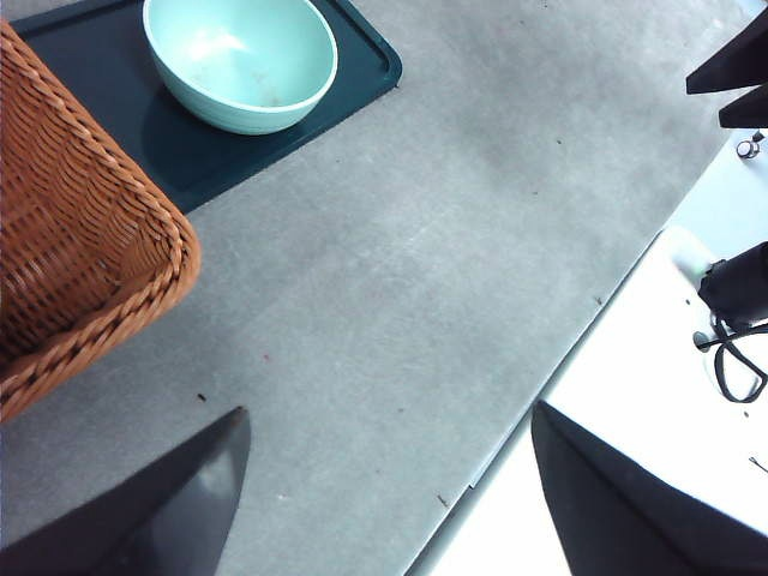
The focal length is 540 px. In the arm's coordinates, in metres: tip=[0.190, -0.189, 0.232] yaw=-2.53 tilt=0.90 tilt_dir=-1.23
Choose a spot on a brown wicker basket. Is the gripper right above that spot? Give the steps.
Brown wicker basket: at (100, 255)
Where the gripper would land: (272, 516)
Gap right in the picture ~ -0.113 m
Gap up in the picture ~ 0.130 m
Picture right, in the arm's axes = (cos(yaw), sin(yaw)) = (cos(-2.53), sin(-2.53)) = (-0.819, -0.574)
Picture up, in the arm's axes = (-sin(yaw), cos(yaw)) = (0.574, -0.819)
Move = gap right * picture right + gap up * picture up = -0.113 * (-0.819, -0.574) + 0.130 * (0.574, -0.819) = (0.167, -0.042) m
New position = tip + move = (0.190, -0.189) + (0.167, -0.042) = (0.357, -0.231) m
Distance to move = sqrt(0.167**2 + (-0.042)**2) = 0.172 m
Lined up (within 0.02 m)? 0.172 >= 0.02, so no
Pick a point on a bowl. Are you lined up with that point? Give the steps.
Bowl: at (249, 65)
Where the gripper would land: (272, 516)
Gap right in the picture ~ -0.052 m
Gap up in the picture ~ 0.306 m
Picture right, in the arm's axes = (cos(yaw), sin(yaw)) = (cos(-2.53), sin(-2.53)) = (-0.819, -0.574)
Picture up, in the arm's axes = (-sin(yaw), cos(yaw)) = (0.574, -0.819)
Move = gap right * picture right + gap up * picture up = -0.052 * (-0.819, -0.574) + 0.306 * (0.574, -0.819) = (0.218, -0.221) m
New position = tip + move = (0.190, -0.189) + (0.218, -0.221) = (0.408, -0.410) m
Distance to move = sqrt(0.218**2 + (-0.221)**2) = 0.310 m
Lined up (within 0.02 m)? 0.310 >= 0.02, so no
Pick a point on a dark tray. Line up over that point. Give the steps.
Dark tray: at (91, 42)
Where the gripper would land: (272, 516)
Gap right in the picture ~ -0.154 m
Gap up in the picture ~ 0.289 m
Picture right, in the arm's axes = (cos(yaw), sin(yaw)) = (cos(-2.53), sin(-2.53)) = (-0.819, -0.574)
Picture up, in the arm's axes = (-sin(yaw), cos(yaw)) = (0.574, -0.819)
Move = gap right * picture right + gap up * picture up = -0.154 * (-0.819, -0.574) + 0.289 * (0.574, -0.819) = (0.292, -0.148) m
New position = tip + move = (0.190, -0.189) + (0.292, -0.148) = (0.482, -0.337) m
Distance to move = sqrt(0.292**2 + (-0.148)**2) = 0.327 m
Already lined up (within 0.02 m)? 0.327 >= 0.02, so no
